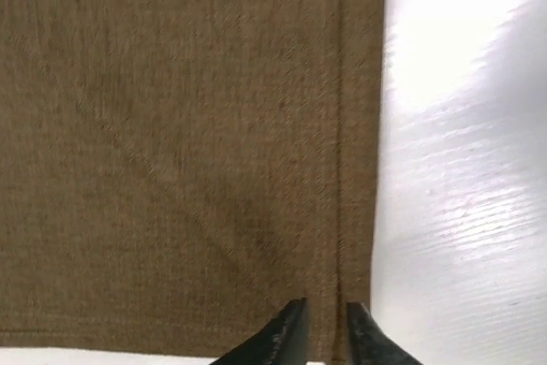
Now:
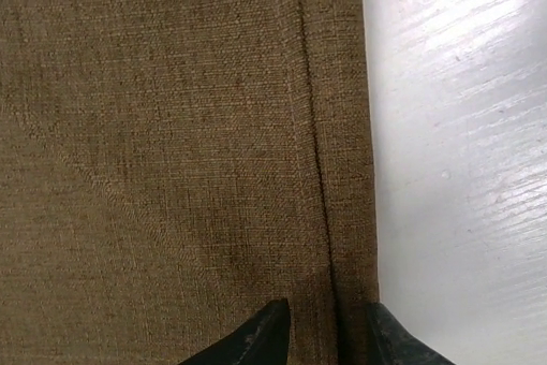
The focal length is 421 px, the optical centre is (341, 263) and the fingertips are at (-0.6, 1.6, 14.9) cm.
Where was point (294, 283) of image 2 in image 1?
[306, 265]
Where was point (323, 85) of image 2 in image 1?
[350, 117]
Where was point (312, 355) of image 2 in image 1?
[315, 324]
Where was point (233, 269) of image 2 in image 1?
[258, 250]
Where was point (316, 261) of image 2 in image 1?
[326, 249]
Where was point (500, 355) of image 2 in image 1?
[457, 335]
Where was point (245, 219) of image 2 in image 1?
[272, 211]
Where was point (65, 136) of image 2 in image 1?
[133, 130]
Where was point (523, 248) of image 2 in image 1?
[480, 252]
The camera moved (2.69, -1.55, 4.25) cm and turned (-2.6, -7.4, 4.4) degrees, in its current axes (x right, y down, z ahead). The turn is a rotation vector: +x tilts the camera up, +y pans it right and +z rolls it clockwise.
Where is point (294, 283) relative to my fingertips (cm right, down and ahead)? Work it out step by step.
Match in image 1: (306, 265)
Lens distortion: small
Corrected for the turn = (306, 265) rotated by (2.6, 7.4, -4.4) degrees = (360, 246)
Shift in x = 360 - 294 = 66 px
Pixels from centre = 360 - 341 = 19 px
Depth = (focal length * move right - pixels from centre * move ahead) / shift = (421 * 2.69 - 19 * 4.25) / 66 = (1132.49 - 80.75) / 66 = 1051.74 / 66 = 15.9 cm
Right of the camera = (x - centre x) * depth / focal length = (294 - 341) * 15.9 / 421 = -1.8 cm
Down from the camera = (y - centre y) * depth / focal length = (283 - 263) * 15.9 / 421 = 0.8 cm
Offset = (right, down, depth) - fingertips = (-1.8, 0.8, 15.9) - (-0.6, 1.6, 14.9) = (-1.2, -0.8, 1.0) cm
Would the fingertips close on that exact spot? maybe
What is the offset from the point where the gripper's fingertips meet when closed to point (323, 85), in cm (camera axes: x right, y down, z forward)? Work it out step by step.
Match in image 1: (350, 117)
Lens distortion: small
Corrected for the turn = (350, 117) rotated by (2.6, 7.4, -4.4) degrees = (393, 91)
Shift in x = 393 - 323 = 70 px
Pixels from centre = 393 - 341 = 52 px
Depth = (focal length * move right - pixels from centre * move ahead) / shift = (421 * 2.69 - 52 * 4.25) / 70 = (1132.49 - 221) / 70 = 911.49 / 70 = 13.0 cm
Right of the camera = (x - centre x) * depth / focal length = (323 - 341) * 13.0 / 421 = -0.6 cm
Down from the camera = (y - centre y) * depth / focal length = (85 - 263) * 13.0 / 421 = -5.5 cm
Offset = (right, down, depth) - fingertips = (-0.6, -5.5, 13.0) - (-0.6, 1.6, 14.9) = (0.0, -7.1, -1.9) cm
Would the fingertips close on that exact spot? no
